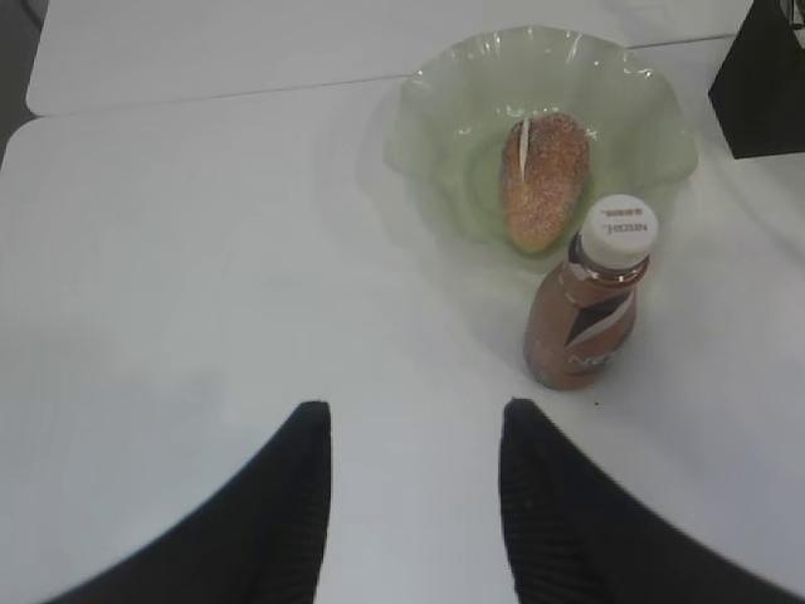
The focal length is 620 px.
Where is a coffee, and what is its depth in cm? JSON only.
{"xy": [591, 303], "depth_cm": 31.3}
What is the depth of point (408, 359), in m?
0.428
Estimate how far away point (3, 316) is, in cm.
47.1
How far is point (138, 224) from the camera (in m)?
0.501
